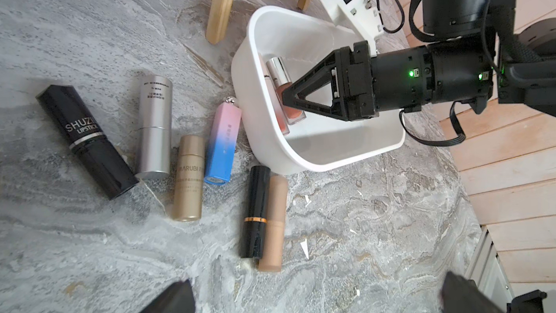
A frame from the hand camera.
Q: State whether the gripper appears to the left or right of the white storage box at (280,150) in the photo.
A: right
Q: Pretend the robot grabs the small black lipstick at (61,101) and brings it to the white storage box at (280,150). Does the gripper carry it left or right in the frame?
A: right
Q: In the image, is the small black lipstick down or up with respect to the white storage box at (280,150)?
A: up
